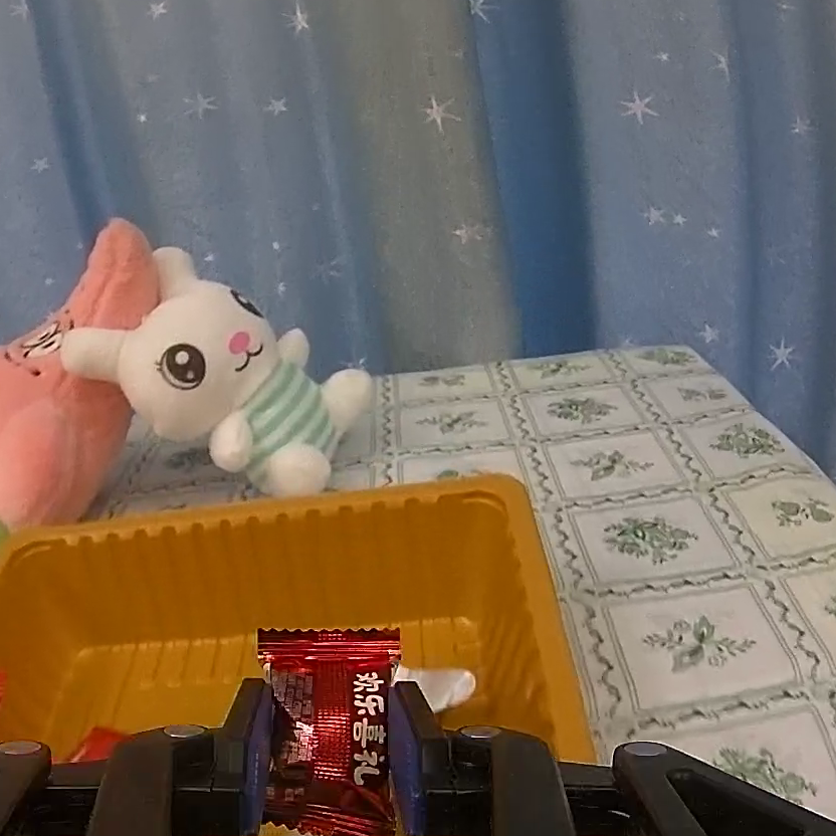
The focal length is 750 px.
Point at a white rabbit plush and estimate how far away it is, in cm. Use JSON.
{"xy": [205, 361], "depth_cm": 45.2}
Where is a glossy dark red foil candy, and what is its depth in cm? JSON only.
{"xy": [328, 678], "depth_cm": 14.7}
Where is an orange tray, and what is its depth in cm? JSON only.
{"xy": [127, 624], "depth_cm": 38.9}
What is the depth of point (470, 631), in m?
0.358
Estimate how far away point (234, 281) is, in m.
0.750
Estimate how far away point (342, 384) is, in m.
0.510
